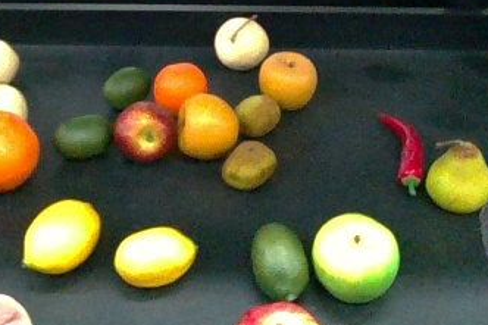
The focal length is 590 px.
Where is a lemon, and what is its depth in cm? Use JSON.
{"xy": [63, 234], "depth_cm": 60.0}
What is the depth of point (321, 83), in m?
0.946
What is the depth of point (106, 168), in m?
0.762
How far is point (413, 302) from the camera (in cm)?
58.2
